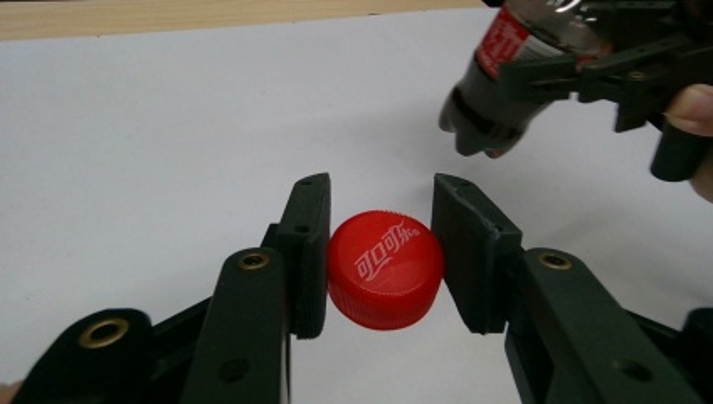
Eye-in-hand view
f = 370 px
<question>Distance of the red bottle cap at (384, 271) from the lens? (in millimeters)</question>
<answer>90 mm</answer>
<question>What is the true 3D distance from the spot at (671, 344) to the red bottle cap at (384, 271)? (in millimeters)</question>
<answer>56 mm</answer>
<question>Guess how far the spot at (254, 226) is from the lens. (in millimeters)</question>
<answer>268 mm</answer>
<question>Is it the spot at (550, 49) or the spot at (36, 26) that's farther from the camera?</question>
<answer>the spot at (36, 26)</answer>
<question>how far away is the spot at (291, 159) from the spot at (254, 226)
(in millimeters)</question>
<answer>72 mm</answer>
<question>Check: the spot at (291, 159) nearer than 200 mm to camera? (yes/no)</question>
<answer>no</answer>
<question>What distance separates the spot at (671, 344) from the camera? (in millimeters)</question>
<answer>65 mm</answer>
